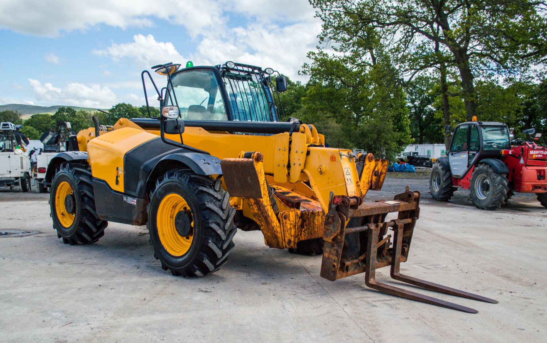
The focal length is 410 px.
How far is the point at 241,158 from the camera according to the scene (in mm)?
4227

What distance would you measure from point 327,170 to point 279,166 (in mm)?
585

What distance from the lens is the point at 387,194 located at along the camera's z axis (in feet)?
47.6

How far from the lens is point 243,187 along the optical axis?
4230 millimetres

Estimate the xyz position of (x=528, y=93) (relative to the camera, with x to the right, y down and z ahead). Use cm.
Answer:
(1348, -412, 2178)

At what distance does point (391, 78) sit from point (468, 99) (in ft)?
13.6

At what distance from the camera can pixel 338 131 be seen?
110 ft

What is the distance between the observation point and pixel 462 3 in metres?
21.1

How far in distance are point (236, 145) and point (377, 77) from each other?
1955 centimetres

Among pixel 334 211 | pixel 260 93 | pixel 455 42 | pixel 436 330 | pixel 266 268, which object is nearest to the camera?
pixel 436 330

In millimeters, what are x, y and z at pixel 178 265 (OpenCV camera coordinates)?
(-1035, 1024, 4508)

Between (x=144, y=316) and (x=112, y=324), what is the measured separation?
0.26m

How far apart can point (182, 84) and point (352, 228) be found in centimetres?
334

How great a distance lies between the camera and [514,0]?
18.5 metres

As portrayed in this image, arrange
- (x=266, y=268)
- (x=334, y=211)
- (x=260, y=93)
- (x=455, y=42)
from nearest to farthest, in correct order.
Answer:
(x=334, y=211) → (x=266, y=268) → (x=260, y=93) → (x=455, y=42)

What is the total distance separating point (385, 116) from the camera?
2853 centimetres

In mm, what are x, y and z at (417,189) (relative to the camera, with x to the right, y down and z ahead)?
(5946, 740, 17000)

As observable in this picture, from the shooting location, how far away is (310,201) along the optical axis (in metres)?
4.80

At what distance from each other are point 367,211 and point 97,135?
4.72 metres

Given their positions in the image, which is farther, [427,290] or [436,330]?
[427,290]

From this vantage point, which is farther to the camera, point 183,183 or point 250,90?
point 250,90

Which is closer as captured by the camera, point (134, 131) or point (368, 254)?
point (368, 254)

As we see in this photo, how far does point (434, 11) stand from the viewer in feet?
74.4
